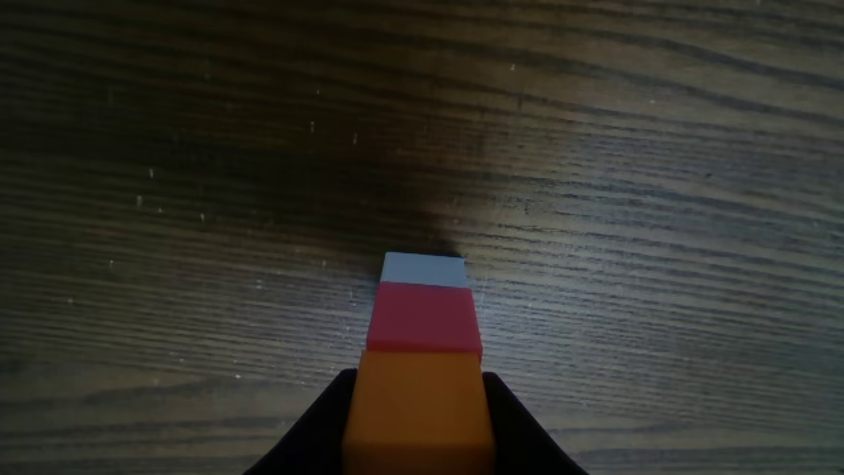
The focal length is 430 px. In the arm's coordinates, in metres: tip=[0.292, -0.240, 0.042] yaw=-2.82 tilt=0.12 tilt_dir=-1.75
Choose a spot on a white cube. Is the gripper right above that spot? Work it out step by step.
White cube: pixel (425, 269)
Where the gripper would land: (414, 287)
Gap right in the picture ≈ 0.003 m
Gap up in the picture ≈ 0.013 m
Picture right, in the arm's axes = (cos(yaw), sin(yaw)) = (cos(-2.82), sin(-2.82)) = (-0.949, -0.316)
Picture up, in the arm's axes = (-sin(yaw), cos(yaw)) = (0.316, -0.949)
Move = gap right · picture right + gap up · picture up = 0.003 · (-0.949, -0.316) + 0.013 · (0.316, -0.949) = (0.001, -0.013) m
Target = tip + move = (0.292, -0.240) + (0.001, -0.013) = (0.293, -0.253) m
Distance to move = √(0.001² + (-0.013)²) = 0.013 m
Lined up (within 0.02 m)? 0.013 < 0.02, so yes
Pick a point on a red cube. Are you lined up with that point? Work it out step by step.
Red cube: pixel (422, 318)
Where the gripper would land: (414, 287)
Gap right in the picture ≈ 0.002 m
Gap up in the picture ≈ 0.016 m (as if seen from straight overhead; perspective puts the point's pixel below the landing spot)
Picture right, in the arm's axes = (cos(yaw), sin(yaw)) = (cos(-2.82), sin(-2.82)) = (-0.949, -0.316)
Picture up, in the arm's axes = (-sin(yaw), cos(yaw)) = (0.316, -0.949)
Move = gap right · picture right + gap up · picture up = 0.002 · (-0.949, -0.316) + 0.016 · (0.316, -0.949) = (0.003, -0.016) m
Target = tip + move = (0.292, -0.240) + (0.003, -0.016) = (0.295, -0.256) m
Distance to move = √(0.003² + (-0.016)²) = 0.016 m
Lined up (within 0.02 m)? 0.016 < 0.02, so yes
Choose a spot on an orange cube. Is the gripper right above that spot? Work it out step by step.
Orange cube: pixel (421, 422)
Where the gripper would land: (414, 287)
Gap right in the picture ≈ 0.001 m
Gap up in the picture ≈ 0.013 m (as if seen from straight overhead; perspective puts the point's pixel below the landing spot)
Picture right, in the arm's axes = (cos(yaw), sin(yaw)) = (cos(-2.82), sin(-2.82)) = (-0.949, -0.316)
Picture up, in the arm's axes = (-sin(yaw), cos(yaw)) = (0.316, -0.949)
Move = gap right · picture right + gap up · picture up = 0.001 · (-0.949, -0.316) + 0.013 · (0.316, -0.949) = (0.003, -0.013) m
Target = tip + move = (0.292, -0.240) + (0.003, -0.013) = (0.295, -0.253) m
Distance to move = √(0.003² + (-0.013)²) = 0.013 m
Lined up (within 0.02 m)? 0.013 < 0.02, so yes
